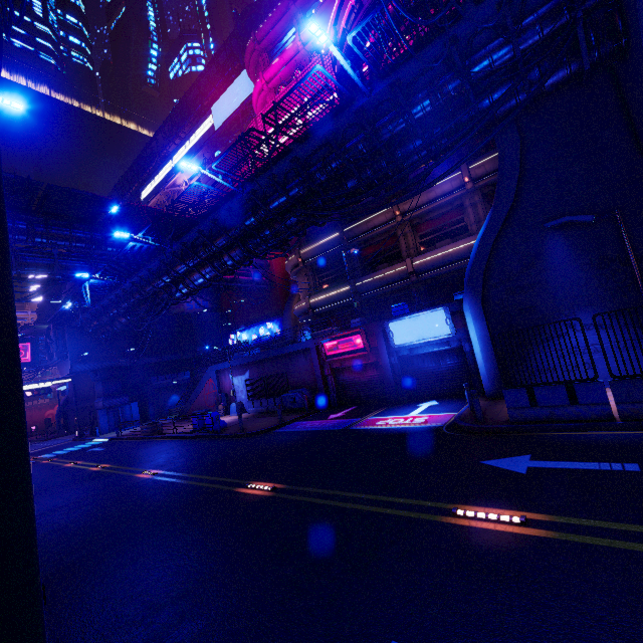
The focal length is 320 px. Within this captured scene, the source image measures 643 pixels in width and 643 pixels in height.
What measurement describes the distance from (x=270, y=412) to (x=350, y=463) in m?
15.5

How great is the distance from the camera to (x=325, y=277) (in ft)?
97.9

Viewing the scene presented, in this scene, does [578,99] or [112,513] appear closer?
[112,513]

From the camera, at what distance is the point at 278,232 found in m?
18.2

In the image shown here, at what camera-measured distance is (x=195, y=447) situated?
58.2 ft

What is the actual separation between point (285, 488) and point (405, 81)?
46.2 ft

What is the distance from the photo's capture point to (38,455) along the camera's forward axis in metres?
29.5

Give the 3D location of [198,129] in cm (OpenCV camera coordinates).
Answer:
(-1954, -3054, 5103)

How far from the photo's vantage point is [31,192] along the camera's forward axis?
23.2 m

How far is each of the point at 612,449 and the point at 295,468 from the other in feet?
27.4

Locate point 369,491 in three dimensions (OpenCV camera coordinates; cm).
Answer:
(114, 408, 771)

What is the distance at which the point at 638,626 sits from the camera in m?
3.29

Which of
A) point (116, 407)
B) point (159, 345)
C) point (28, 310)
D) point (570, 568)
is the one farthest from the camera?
point (28, 310)

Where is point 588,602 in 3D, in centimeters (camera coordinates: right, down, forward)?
(305, 321, 367)

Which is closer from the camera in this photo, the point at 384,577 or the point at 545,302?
the point at 384,577

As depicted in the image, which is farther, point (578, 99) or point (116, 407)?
point (116, 407)

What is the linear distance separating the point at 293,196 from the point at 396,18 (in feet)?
28.3

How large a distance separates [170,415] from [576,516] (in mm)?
42889

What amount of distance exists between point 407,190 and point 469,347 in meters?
14.0

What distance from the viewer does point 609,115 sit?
11.5 m

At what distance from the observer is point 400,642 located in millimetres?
3658

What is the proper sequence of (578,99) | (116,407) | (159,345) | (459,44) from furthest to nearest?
(159,345) → (116,407) → (578,99) → (459,44)

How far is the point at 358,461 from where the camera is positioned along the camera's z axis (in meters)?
9.99
